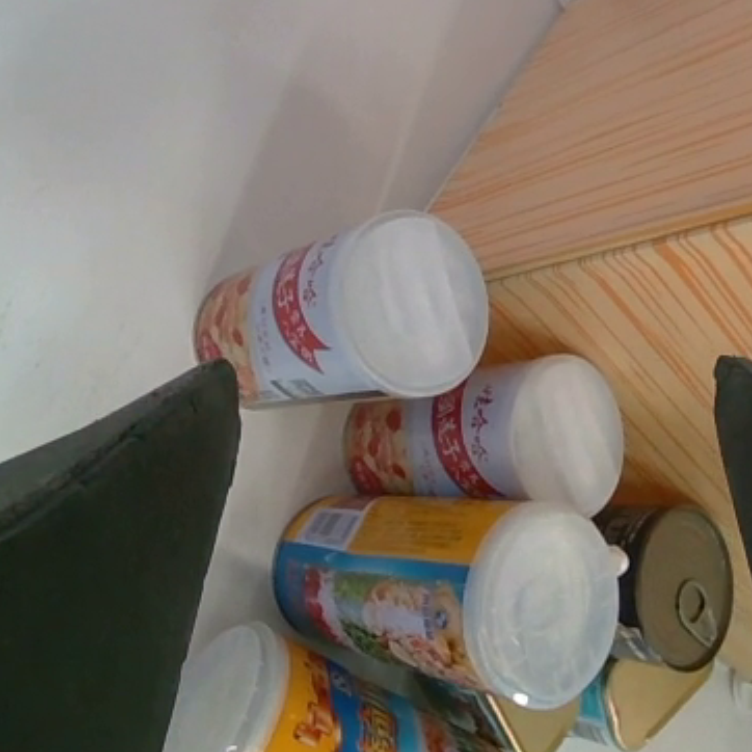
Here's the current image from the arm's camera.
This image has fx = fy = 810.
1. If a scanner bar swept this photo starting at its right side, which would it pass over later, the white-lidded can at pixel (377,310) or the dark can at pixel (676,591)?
the white-lidded can
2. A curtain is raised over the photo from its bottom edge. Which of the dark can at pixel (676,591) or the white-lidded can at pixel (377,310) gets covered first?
the dark can
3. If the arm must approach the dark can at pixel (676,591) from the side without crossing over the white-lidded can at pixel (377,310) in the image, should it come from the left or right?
right
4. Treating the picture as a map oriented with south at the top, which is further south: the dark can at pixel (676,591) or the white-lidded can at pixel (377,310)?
the white-lidded can
